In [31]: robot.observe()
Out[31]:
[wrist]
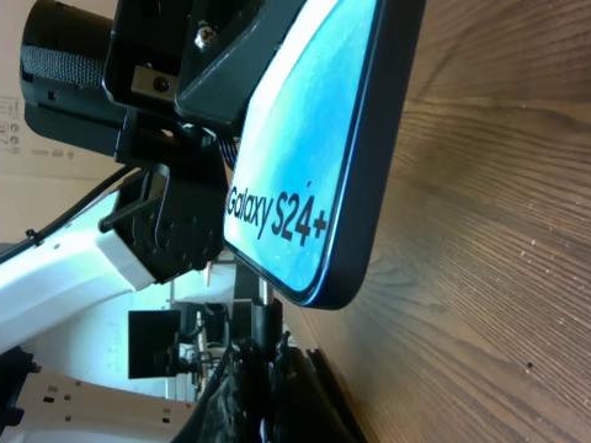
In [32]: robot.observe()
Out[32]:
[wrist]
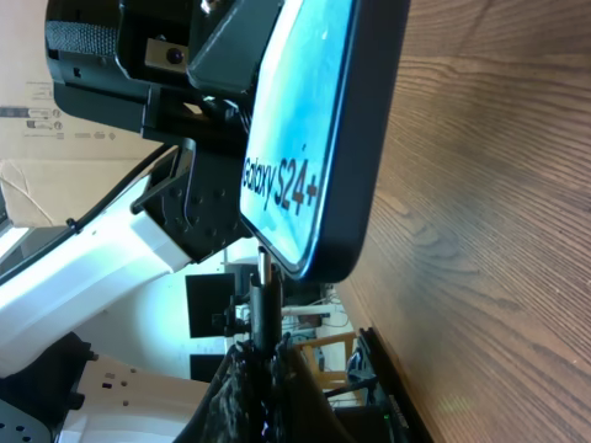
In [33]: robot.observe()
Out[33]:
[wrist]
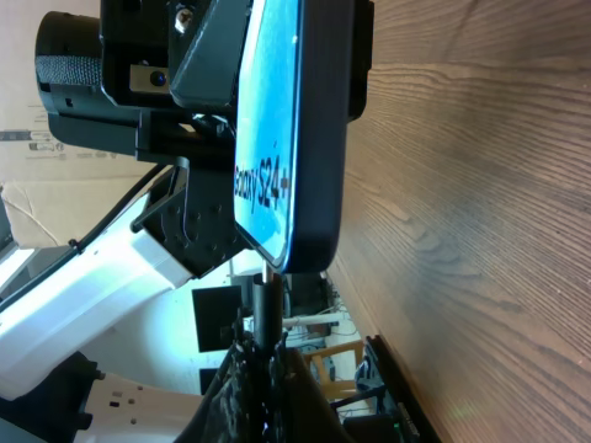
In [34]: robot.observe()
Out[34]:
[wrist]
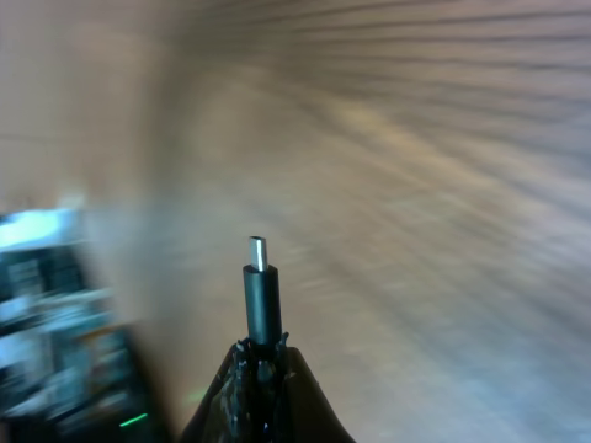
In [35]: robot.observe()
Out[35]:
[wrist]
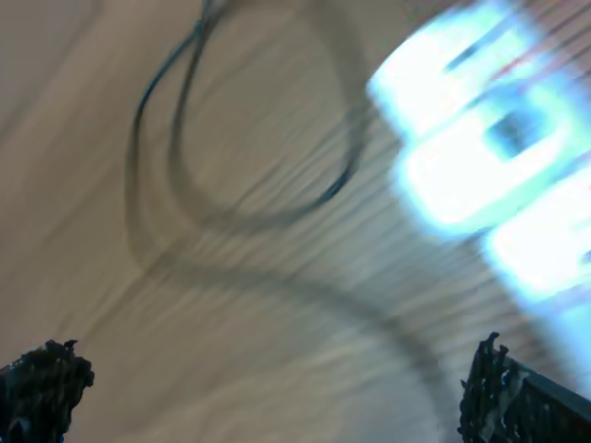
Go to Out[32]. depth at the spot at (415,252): 44 cm
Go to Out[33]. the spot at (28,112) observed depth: 73 cm
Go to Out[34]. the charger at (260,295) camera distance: 9 cm
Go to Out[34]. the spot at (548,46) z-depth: 12 cm
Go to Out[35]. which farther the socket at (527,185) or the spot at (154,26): the spot at (154,26)
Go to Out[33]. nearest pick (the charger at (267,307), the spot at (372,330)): the charger at (267,307)
